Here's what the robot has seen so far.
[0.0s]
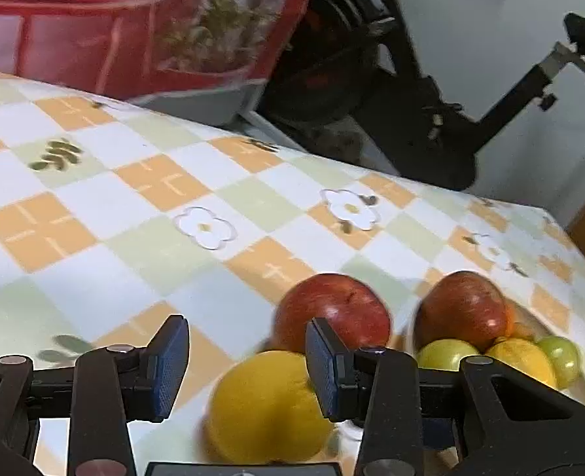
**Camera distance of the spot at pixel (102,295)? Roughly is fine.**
26 cm

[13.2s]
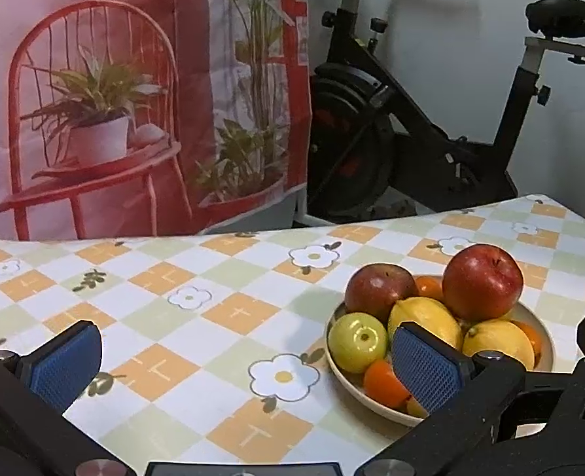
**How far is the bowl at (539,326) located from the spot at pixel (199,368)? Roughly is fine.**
29 cm

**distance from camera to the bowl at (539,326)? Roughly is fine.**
38 cm

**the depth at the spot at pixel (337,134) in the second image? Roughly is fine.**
153 cm

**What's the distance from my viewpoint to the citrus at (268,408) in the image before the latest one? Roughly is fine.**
18 cm

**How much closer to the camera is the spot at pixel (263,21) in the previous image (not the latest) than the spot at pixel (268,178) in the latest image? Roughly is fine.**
26 cm

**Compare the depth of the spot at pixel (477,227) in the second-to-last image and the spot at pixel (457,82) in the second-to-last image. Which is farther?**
The spot at pixel (457,82) in the second-to-last image

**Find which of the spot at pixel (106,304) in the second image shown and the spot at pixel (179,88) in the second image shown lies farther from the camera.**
The spot at pixel (179,88) in the second image shown

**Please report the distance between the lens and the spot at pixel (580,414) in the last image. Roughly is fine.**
7 cm

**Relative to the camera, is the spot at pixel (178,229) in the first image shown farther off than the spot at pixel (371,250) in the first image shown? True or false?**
False

